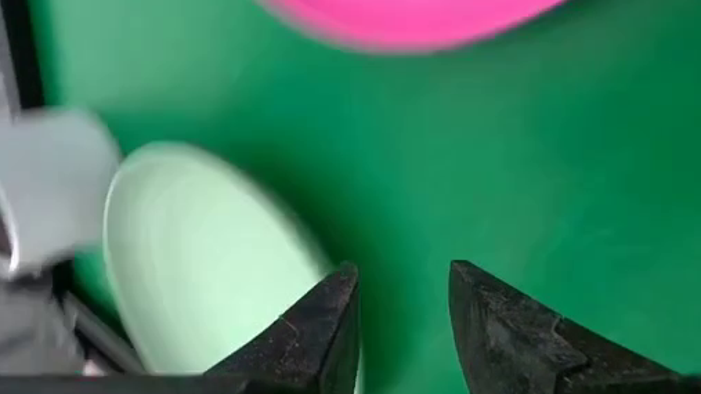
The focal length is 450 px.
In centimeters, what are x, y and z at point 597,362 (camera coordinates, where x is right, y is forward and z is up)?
(3.2, 5.7, -2.2)

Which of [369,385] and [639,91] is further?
[369,385]

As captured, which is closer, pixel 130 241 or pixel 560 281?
pixel 560 281

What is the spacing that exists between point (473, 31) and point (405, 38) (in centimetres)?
2.4

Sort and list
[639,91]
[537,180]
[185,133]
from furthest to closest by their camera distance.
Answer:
[185,133] > [537,180] > [639,91]

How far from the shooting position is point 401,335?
0.708 ft

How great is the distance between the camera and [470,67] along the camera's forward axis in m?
0.157

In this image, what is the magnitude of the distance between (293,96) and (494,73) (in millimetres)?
93

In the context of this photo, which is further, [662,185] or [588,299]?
[588,299]

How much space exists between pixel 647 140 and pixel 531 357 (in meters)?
0.105

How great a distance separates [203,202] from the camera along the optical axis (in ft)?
0.871

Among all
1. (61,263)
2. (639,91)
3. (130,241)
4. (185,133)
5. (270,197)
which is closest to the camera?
(639,91)

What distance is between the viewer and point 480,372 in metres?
0.082

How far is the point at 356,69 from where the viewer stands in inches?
7.27

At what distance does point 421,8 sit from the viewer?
0.153 metres

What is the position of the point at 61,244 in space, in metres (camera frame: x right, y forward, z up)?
(-0.198, 0.310, -0.032)

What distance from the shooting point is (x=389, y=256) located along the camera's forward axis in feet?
0.673

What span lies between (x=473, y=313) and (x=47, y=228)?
30.1 cm

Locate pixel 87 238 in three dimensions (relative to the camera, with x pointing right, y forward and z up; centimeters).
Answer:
(-18.8, 32.5, -3.0)

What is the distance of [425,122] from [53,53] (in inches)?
11.27

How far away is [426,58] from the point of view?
0.166 meters

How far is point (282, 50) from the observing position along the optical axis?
0.666 ft

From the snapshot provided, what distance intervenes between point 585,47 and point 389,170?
3.39 inches
